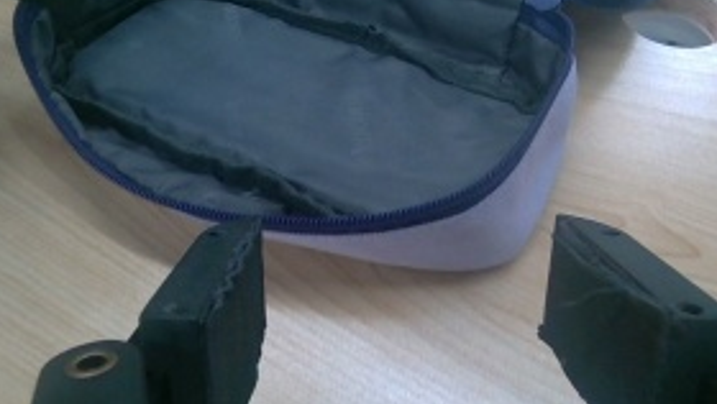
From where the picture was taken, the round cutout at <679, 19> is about 27.6 centimeters away.
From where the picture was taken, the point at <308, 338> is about 17.9 centimeters away.
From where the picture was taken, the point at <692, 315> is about 6.9 centimeters away.
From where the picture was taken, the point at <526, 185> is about 17.5 centimeters away.
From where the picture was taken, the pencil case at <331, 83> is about 24.0 centimeters away.
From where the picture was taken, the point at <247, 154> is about 20.9 centimeters away.
